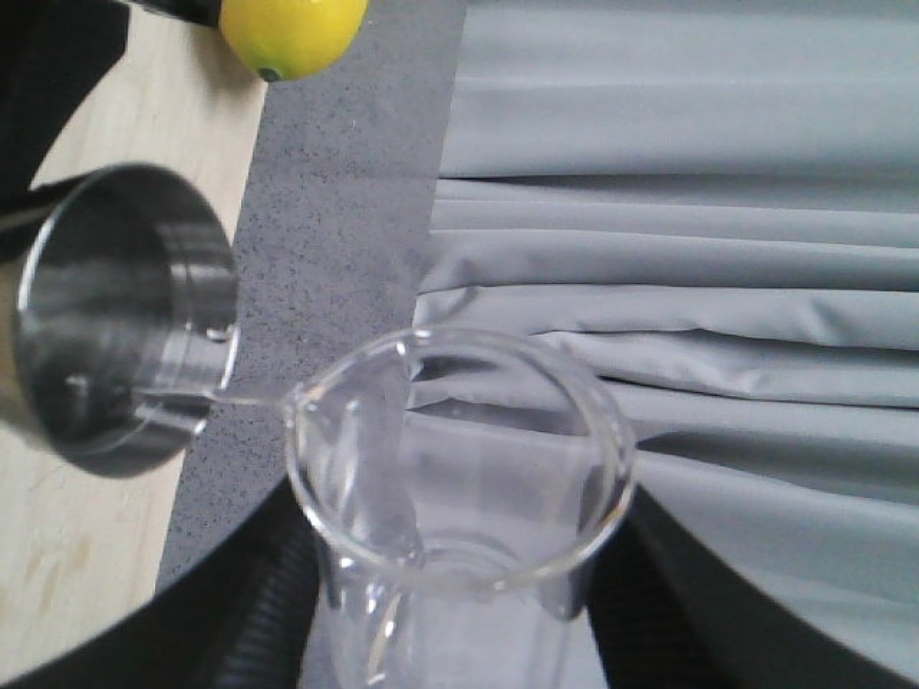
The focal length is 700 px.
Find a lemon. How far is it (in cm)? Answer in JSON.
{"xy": [285, 39], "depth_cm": 28.0}
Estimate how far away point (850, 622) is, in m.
0.572
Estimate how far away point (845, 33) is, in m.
0.659
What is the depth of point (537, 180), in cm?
68.9
